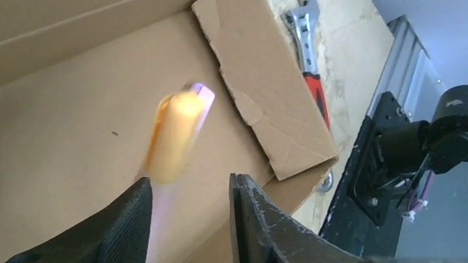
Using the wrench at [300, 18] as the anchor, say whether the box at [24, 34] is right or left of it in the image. Left.
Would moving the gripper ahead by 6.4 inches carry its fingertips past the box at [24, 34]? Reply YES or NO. YES.
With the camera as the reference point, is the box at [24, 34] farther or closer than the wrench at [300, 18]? Closer.
